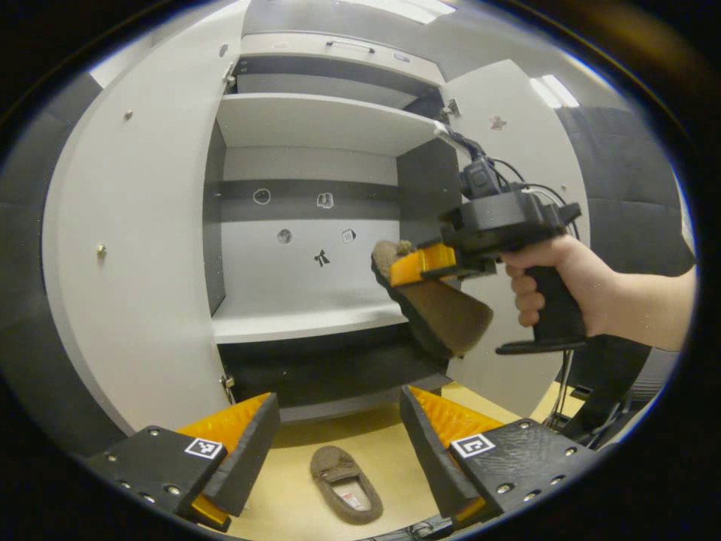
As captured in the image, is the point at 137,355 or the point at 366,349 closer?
the point at 137,355

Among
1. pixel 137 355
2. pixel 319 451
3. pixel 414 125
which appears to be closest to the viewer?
pixel 137 355

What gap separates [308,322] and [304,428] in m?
0.305

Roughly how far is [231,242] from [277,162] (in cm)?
24.3

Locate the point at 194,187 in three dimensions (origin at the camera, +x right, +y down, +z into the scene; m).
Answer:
(-0.193, -0.115, 0.220)

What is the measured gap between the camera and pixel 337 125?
43.7 cm

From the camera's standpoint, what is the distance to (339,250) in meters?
0.579

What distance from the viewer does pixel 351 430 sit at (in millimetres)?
414

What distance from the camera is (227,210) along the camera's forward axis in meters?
0.470

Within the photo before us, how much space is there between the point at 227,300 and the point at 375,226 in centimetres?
41.0

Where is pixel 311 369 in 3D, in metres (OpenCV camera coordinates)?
(-0.109, 0.261, 0.505)

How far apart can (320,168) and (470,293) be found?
473 millimetres

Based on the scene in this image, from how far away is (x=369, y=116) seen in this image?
407 mm

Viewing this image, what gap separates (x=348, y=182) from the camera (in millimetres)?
567

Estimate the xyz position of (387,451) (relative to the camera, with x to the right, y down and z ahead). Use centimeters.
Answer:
(7.0, 41.3, 35.1)

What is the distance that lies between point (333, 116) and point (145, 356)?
1.737 feet

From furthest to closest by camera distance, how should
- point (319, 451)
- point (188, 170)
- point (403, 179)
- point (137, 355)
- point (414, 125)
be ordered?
point (403, 179)
point (414, 125)
point (319, 451)
point (188, 170)
point (137, 355)

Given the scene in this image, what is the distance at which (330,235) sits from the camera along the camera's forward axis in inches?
22.27

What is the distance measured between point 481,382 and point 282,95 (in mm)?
750

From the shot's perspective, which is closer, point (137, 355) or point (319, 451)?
point (137, 355)

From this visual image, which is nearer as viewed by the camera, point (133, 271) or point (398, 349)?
point (133, 271)

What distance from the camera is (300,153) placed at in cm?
51.2

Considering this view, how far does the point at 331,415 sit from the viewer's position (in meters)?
0.359
